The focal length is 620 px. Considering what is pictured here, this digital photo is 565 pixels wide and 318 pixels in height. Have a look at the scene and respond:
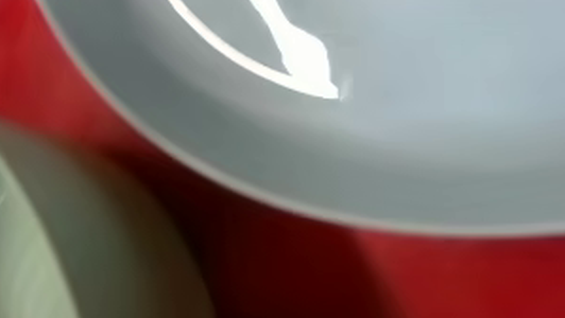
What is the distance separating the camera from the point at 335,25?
112 millimetres

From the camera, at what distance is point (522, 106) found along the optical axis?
9.8 centimetres

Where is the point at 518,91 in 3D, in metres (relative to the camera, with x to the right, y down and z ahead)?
(0.035, -0.010, 0.098)

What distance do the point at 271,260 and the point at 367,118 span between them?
34mm

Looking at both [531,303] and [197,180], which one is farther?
[197,180]

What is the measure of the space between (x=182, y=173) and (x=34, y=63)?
5.7 cm

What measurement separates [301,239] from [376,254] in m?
0.015

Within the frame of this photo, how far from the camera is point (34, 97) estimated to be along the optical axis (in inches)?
6.15

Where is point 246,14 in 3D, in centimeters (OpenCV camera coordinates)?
(-0.7, -2.8, 12.1)

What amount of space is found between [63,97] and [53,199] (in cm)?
6.1

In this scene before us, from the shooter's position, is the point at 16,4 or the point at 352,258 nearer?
the point at 352,258

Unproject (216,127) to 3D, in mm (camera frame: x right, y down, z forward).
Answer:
(-13, -6, 117)

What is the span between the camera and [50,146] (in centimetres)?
11.5

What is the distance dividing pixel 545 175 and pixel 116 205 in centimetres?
7.1

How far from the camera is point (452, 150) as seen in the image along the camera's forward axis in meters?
0.102

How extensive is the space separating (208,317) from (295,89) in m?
0.048

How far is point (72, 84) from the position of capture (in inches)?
5.87

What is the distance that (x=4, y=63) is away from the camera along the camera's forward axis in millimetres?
162

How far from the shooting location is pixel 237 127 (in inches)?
4.61

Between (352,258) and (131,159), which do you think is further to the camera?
(131,159)

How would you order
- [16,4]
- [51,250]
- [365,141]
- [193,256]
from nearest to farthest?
[51,250] < [365,141] < [193,256] < [16,4]

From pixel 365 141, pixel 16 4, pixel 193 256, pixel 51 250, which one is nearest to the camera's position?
pixel 51 250

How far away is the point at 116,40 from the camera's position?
0.418ft
